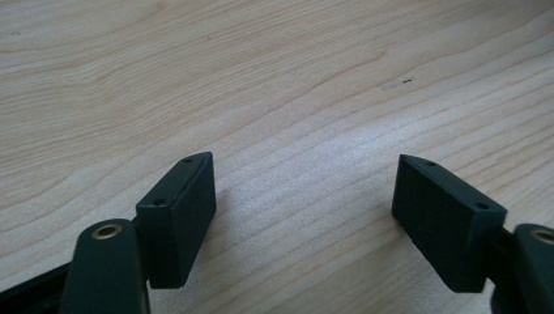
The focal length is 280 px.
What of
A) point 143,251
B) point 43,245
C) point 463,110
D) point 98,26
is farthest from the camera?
point 98,26

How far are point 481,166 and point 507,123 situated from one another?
0.096 feet

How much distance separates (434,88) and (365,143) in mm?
50

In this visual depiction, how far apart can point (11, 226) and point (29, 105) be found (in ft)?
0.193

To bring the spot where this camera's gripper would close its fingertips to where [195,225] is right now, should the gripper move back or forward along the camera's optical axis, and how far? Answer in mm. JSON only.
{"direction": "back", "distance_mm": 37}

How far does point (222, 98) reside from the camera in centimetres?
13.2

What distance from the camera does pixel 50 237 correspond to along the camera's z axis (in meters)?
0.101

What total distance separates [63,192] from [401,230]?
129 millimetres

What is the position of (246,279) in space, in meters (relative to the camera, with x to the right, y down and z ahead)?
(-0.010, 0.041, 0.094)

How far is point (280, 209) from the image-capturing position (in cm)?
10.6

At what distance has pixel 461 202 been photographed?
0.062 m

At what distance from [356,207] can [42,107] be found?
145 mm

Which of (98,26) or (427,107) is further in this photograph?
(98,26)

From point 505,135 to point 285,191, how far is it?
100mm

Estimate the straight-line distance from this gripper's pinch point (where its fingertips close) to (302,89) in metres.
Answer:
0.045

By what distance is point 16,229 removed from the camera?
10.2cm

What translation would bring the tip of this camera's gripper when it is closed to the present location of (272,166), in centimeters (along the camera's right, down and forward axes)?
(-1.2, -0.4, 0.1)

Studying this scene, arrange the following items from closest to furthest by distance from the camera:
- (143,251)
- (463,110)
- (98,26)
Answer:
(143,251) → (463,110) → (98,26)

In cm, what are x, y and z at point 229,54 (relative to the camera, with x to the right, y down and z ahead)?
(-2.5, -5.3, 14.7)

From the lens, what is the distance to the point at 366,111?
0.129 m

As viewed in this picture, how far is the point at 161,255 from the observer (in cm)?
6.6

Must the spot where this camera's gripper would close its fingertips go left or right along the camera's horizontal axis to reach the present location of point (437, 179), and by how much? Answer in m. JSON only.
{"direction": "right", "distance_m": 0.031}

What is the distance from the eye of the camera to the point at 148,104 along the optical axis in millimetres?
130

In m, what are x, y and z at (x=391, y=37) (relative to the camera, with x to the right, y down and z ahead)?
(0.062, -0.066, 0.154)

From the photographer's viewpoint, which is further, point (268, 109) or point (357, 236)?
point (268, 109)

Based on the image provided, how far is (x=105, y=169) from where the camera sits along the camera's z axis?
0.374 ft

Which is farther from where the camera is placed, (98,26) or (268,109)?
(98,26)
